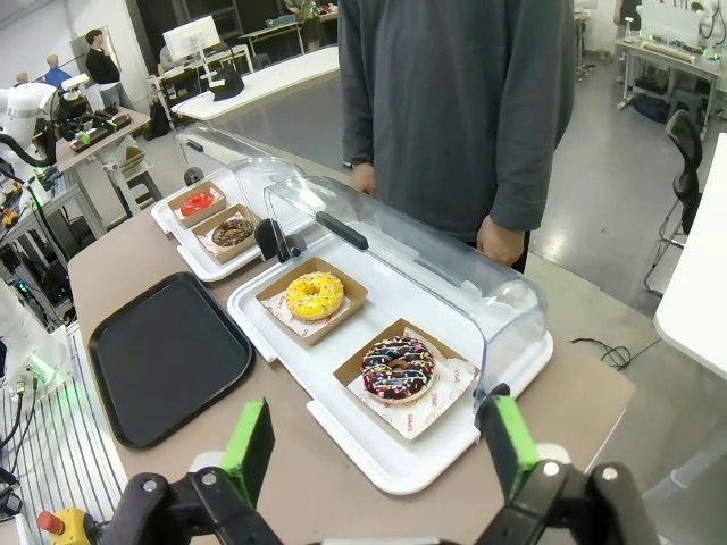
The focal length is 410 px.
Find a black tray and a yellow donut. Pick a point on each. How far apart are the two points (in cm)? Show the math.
Black tray: pixel (170, 354), depth ≈ 63.3 cm
Yellow donut: pixel (314, 294), depth ≈ 63.9 cm
Offset in the image plane ≈ 26.9 cm
Depth offset = 63.9 − 63.3 = 0.6 cm
Total distance = √(offset in the image plane² + depth offset²) = √(26.9² + 0.6²) = 26.9 cm
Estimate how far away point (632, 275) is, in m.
1.712
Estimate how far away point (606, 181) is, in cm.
231.8
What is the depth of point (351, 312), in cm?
61.2
